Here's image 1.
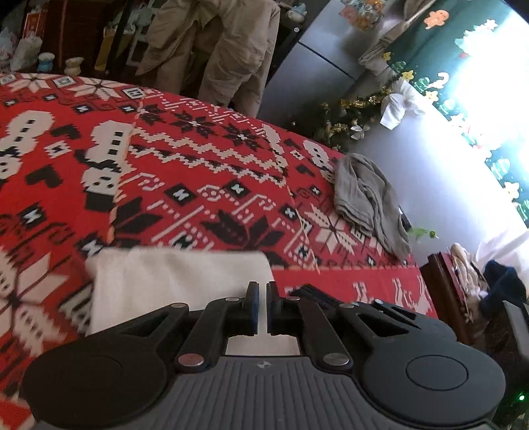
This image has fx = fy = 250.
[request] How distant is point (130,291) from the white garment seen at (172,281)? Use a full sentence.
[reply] Measured in 3D, the distance from the white garment seen at (172,281) to point (130,291) is 2.8 centimetres.
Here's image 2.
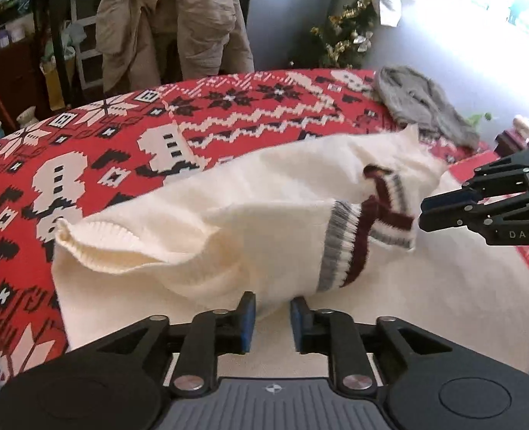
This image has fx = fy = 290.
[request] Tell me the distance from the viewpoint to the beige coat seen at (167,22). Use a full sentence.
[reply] From the lens, the beige coat seen at (167,22) is about 79.0 centimetres away.
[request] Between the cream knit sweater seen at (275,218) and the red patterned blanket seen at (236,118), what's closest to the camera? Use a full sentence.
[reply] Comparing the cream knit sweater seen at (275,218) and the red patterned blanket seen at (236,118), the smaller distance from the camera belongs to the cream knit sweater.
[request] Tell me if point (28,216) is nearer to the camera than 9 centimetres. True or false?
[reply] false
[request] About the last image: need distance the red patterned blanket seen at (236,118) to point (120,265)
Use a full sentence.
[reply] The 3D distance between the red patterned blanket seen at (236,118) and point (120,265) comes to 24.0 centimetres.
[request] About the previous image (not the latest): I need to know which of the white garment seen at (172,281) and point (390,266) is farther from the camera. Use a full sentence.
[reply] Out of the white garment seen at (172,281) and point (390,266), the one further from the camera is point (390,266).
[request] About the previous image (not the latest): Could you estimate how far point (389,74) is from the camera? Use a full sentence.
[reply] The camera sees point (389,74) at a depth of 108.8 centimetres.
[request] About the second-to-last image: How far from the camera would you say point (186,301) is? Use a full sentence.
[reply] From the lens, point (186,301) is about 13.9 centimetres away.
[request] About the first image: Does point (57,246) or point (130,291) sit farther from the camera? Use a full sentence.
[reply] Looking at point (57,246) and point (130,291), the one further back is point (57,246).
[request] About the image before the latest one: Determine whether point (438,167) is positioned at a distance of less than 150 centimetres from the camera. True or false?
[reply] true
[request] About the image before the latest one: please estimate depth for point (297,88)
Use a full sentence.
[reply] Looking through the camera, point (297,88) is about 135.5 centimetres away.
